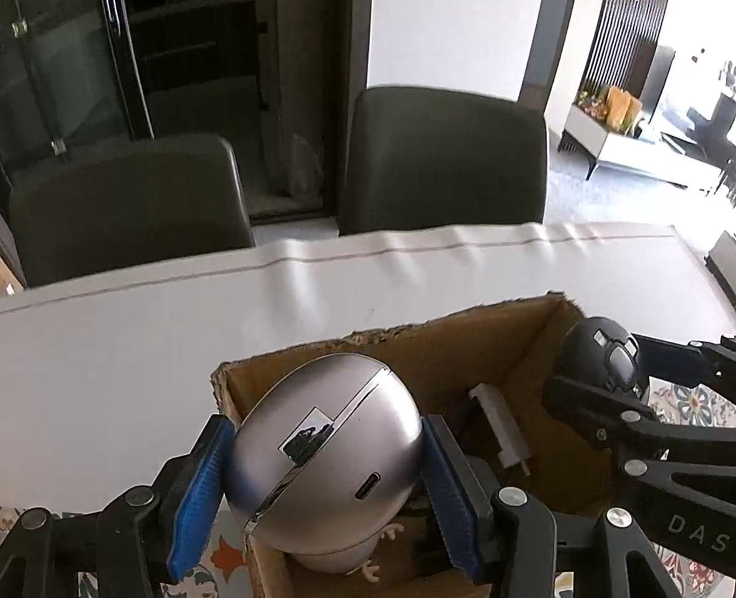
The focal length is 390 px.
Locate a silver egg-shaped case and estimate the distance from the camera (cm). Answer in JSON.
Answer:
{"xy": [322, 458], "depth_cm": 9.0}

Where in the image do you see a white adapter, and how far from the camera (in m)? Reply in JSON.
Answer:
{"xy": [500, 425], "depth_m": 0.296}

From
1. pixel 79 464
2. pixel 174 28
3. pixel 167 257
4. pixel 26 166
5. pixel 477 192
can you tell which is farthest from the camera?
pixel 174 28

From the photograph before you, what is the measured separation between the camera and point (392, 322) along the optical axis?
1.326ft

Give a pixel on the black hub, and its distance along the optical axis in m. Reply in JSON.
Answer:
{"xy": [601, 349], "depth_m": 0.143}

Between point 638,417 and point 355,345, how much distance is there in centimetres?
14.4

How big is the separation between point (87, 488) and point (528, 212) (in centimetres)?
79.8

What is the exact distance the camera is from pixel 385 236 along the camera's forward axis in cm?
48.2

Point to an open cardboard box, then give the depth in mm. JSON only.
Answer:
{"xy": [454, 333], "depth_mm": 228}

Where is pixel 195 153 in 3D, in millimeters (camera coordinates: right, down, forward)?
(-206, -183, 413)

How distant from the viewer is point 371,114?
0.566m

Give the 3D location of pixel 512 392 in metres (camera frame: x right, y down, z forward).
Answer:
(0.131, 0.081, 0.323)

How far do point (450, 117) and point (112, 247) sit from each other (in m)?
0.560

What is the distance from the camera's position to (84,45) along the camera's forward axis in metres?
0.760

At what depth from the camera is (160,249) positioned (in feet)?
1.486

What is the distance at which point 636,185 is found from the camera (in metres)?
2.340

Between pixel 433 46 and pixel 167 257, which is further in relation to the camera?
pixel 433 46

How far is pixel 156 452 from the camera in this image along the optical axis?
0.939 ft

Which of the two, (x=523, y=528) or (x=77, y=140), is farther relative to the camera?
(x=77, y=140)

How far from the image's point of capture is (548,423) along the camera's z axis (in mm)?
281

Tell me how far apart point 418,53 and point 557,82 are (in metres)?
1.887
